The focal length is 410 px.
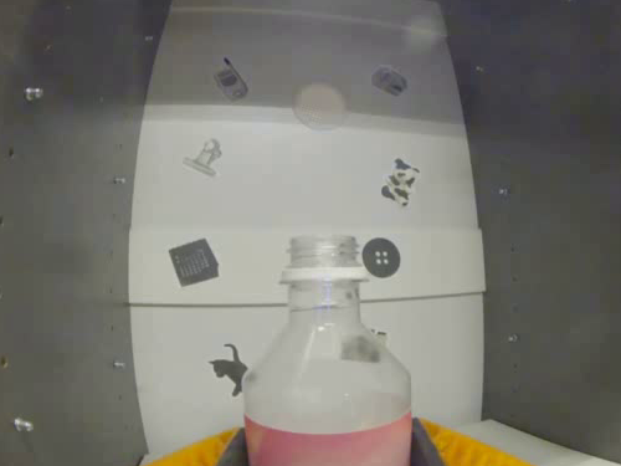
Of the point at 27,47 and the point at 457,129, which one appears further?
the point at 457,129

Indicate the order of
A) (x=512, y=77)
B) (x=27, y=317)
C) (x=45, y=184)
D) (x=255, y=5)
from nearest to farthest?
1. (x=27, y=317)
2. (x=45, y=184)
3. (x=512, y=77)
4. (x=255, y=5)

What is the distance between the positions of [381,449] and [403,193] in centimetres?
33.8

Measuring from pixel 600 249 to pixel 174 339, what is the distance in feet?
1.243

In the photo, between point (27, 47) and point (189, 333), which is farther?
point (189, 333)

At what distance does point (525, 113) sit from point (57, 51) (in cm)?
39.0

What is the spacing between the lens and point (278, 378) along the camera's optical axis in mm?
119

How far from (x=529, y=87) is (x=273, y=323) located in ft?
1.185

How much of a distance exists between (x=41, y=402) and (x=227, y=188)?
279 millimetres

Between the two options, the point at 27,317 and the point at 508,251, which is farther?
the point at 508,251

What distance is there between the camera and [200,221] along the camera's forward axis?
36.8 cm

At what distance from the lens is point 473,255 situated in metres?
0.414

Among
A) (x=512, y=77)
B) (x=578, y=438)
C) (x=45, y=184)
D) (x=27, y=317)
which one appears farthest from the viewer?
(x=512, y=77)

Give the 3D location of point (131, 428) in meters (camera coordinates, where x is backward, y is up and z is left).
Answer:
(-0.289, -0.198, 0.162)

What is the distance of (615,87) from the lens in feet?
0.705

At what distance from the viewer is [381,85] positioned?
1.436 ft

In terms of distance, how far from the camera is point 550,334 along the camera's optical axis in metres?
0.300

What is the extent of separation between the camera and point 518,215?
354 mm

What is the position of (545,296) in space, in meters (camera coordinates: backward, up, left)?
(-0.311, -0.067, -0.213)

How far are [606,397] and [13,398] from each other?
0.381 m

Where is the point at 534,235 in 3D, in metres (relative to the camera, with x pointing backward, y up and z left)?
(-0.330, -0.003, -0.210)

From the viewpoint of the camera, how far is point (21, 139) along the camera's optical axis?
14.5cm

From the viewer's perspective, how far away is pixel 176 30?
404 millimetres
